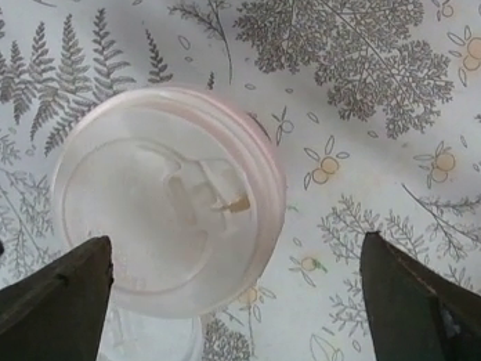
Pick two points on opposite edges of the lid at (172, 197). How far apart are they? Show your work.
Actual span ≈ 8.3 cm
Endpoints: (100, 106), (245, 288)
Apparent span = √((245 − 100)² + (288 − 106)²) = 233 px
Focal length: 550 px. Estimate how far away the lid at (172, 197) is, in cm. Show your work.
Depth = focal length × actual span ÷ apparent span = 550 × 8.3 ÷ 233 = 19.6 cm
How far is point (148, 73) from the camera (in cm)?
30.5
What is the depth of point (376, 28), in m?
0.280
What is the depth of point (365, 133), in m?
0.292
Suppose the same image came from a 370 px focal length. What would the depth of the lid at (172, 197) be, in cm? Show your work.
Depth = focal length × actual span ÷ apparent span = 370 × 8.3 ÷ 233 = 13.2 cm
